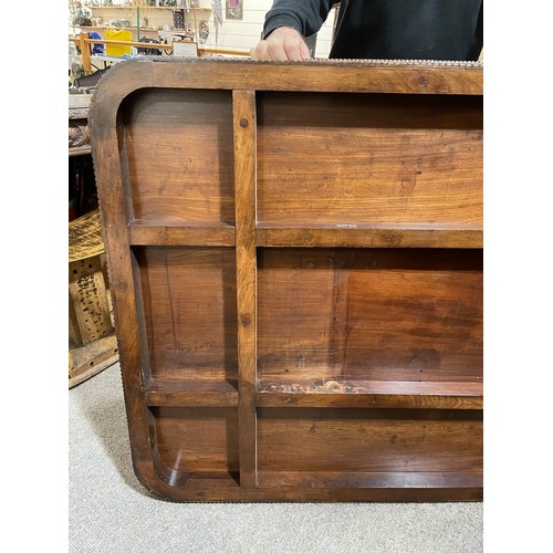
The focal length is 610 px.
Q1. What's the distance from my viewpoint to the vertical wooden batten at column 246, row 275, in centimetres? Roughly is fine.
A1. Approx. 127 centimetres

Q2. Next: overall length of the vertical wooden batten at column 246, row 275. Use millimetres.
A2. Approx. 820 millimetres

